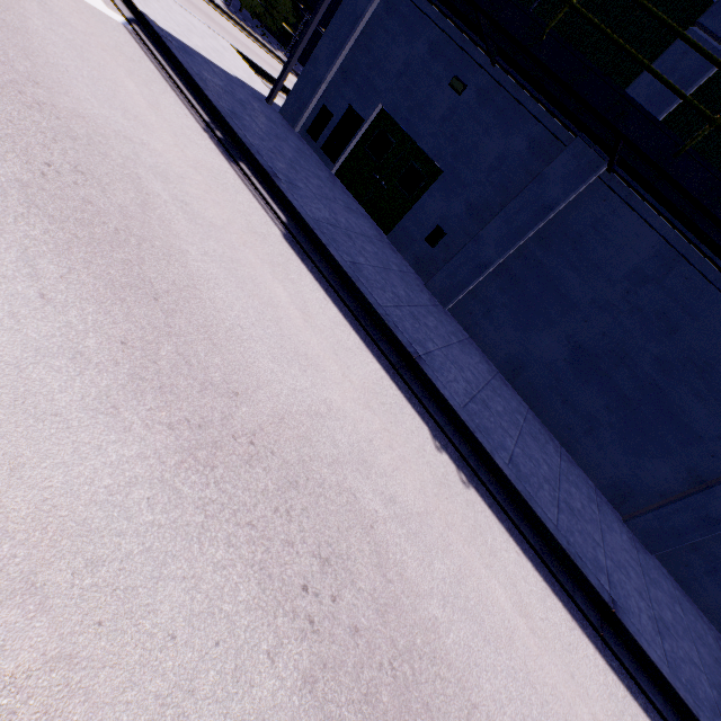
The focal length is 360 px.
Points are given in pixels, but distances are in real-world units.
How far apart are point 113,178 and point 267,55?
78.6 ft

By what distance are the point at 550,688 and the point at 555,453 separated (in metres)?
5.74

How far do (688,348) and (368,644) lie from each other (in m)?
9.31

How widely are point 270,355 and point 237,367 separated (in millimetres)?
575

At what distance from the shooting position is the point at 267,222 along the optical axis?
673 centimetres

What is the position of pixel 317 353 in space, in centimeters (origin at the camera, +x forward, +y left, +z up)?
(508, 61, 10)

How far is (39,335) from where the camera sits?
2.72 metres

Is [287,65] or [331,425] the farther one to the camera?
[287,65]

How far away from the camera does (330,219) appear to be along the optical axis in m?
8.59

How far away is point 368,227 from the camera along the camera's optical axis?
10.6 meters

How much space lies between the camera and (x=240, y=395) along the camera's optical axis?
3.66 metres

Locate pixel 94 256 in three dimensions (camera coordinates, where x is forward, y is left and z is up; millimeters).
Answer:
(3527, 2607, 1020)

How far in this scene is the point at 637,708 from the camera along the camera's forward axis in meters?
4.86

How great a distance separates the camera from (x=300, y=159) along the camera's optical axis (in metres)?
10.2

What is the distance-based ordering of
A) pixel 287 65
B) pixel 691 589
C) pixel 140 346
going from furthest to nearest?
pixel 287 65, pixel 691 589, pixel 140 346

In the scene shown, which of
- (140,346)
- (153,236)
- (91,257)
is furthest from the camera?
(153,236)

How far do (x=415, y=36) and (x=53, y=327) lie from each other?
12.0 metres

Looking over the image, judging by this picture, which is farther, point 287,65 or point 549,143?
point 287,65

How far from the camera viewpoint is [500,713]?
3348 millimetres

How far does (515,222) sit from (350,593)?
9219 mm

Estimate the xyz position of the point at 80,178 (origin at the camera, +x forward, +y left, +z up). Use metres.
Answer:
(4.09, 3.18, 2.07)

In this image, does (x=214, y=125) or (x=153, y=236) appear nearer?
(x=153, y=236)

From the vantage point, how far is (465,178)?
988 cm
